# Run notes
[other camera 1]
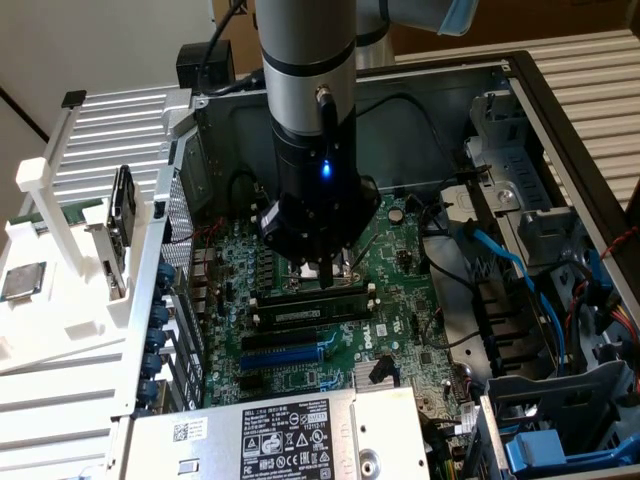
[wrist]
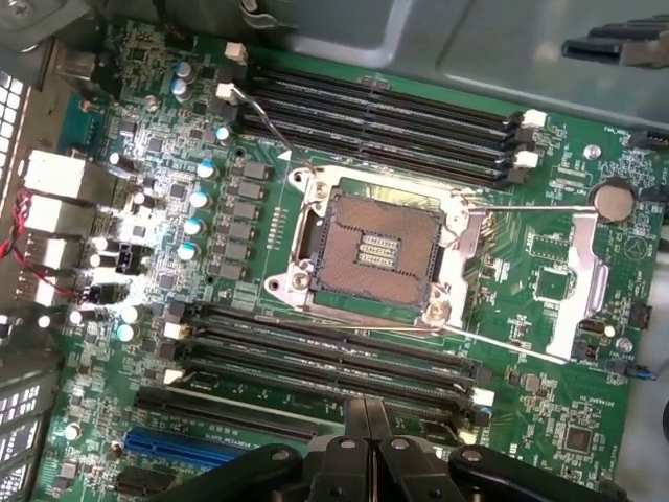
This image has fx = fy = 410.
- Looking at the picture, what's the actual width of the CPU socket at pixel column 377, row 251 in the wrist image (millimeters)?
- Maybe 58 millimetres.
